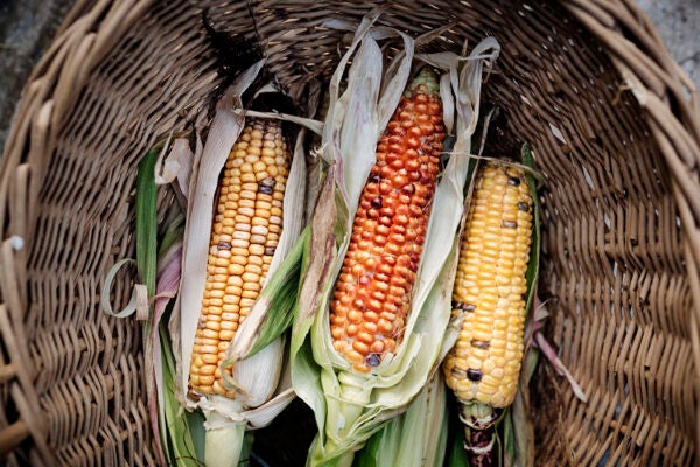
Prompt: how far is it the corn cob at (389, 230) to the green husk leaf at (534, 230)
a) 10 cm
b) 6 cm
Response: a) 10 cm

Prompt: What does the corn cob at (389, 230) measure across?
a) 4 cm
b) 8 cm
c) 2 cm
Response: a) 4 cm

Prompt: Give me a length estimate for the dried corn husk at (333, 225).
a) 15 cm
b) 9 cm
c) 25 cm
Response: c) 25 cm

Prompt: The length of the corn cob at (389, 230) is what?
a) 4 cm
b) 2 cm
c) 18 cm
d) 8 cm
Response: c) 18 cm

Prompt: How far away from the viewer does the corn cob at (389, 230) sit?
a) 15 cm
b) 55 cm
c) 29 cm
d) 106 cm
Response: b) 55 cm

